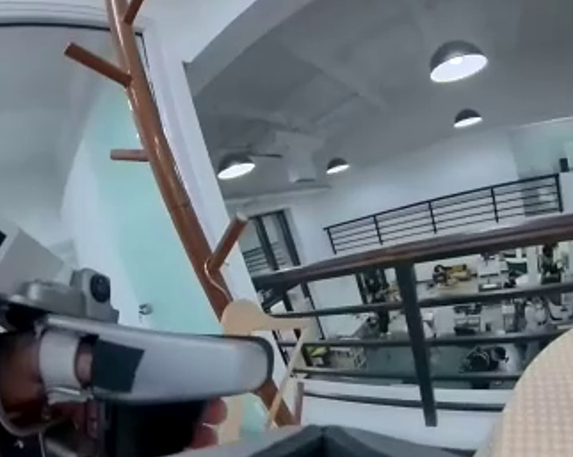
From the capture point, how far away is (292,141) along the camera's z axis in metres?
5.223

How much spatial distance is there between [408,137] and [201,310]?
6.008 meters

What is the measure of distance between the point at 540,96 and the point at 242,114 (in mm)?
5836

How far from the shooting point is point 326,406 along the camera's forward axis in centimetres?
137.2

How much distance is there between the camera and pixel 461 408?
870 mm

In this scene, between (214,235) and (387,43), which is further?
(387,43)

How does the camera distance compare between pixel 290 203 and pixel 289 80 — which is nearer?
pixel 289 80

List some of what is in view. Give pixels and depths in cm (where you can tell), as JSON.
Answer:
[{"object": "rack", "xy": [157, 150], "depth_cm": 36.9}, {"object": "dark railing", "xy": [556, 240]}]

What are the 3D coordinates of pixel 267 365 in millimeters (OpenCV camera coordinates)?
(-10, 65, 119)

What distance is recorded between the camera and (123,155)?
16.32 inches

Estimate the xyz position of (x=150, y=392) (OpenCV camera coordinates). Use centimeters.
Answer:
(-6.1, 6.6, 9.7)

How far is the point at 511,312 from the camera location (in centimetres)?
488.4

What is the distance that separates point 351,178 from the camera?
6.793 meters

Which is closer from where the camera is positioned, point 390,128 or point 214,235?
point 214,235

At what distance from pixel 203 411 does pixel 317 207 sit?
7387 millimetres

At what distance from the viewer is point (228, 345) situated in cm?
11.3

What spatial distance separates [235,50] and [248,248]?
5334 millimetres

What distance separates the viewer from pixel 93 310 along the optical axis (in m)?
0.156
